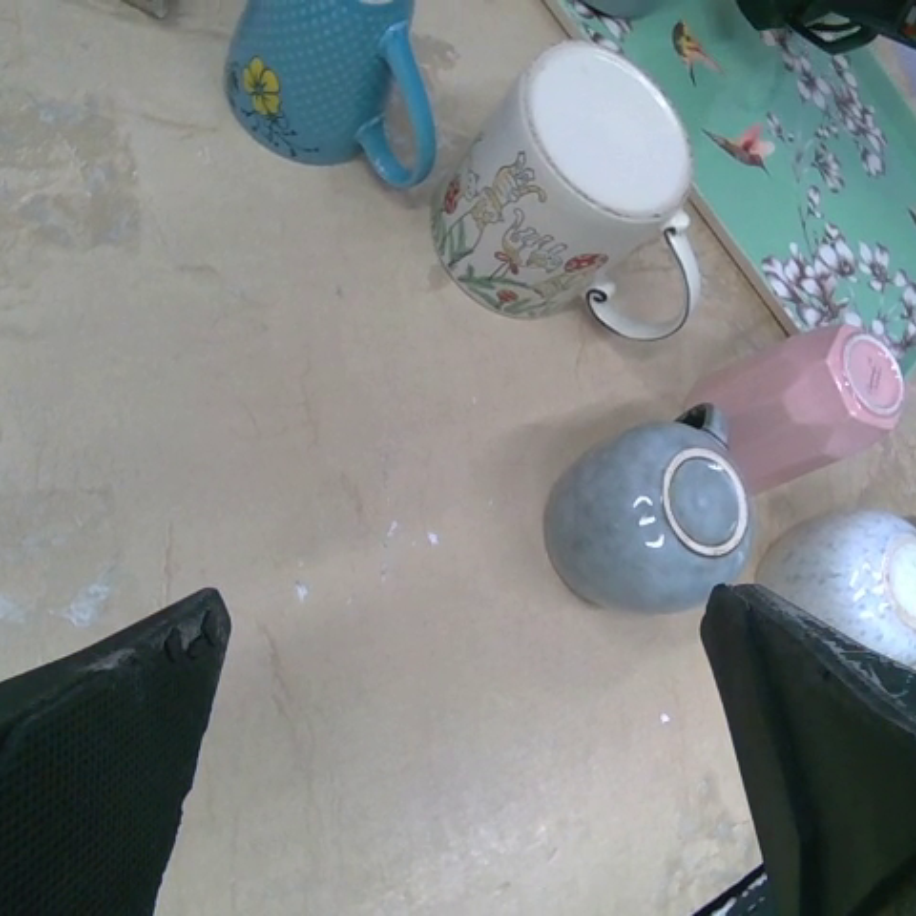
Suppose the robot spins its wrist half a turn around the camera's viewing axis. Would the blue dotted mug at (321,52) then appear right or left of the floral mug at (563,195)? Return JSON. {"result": "right"}
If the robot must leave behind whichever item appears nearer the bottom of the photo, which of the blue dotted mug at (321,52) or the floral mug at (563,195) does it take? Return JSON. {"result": "the blue dotted mug"}
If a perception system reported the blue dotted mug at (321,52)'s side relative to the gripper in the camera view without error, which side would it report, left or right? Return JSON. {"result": "left"}
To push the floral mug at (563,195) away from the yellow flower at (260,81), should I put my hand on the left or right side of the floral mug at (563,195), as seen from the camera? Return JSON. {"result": "left"}
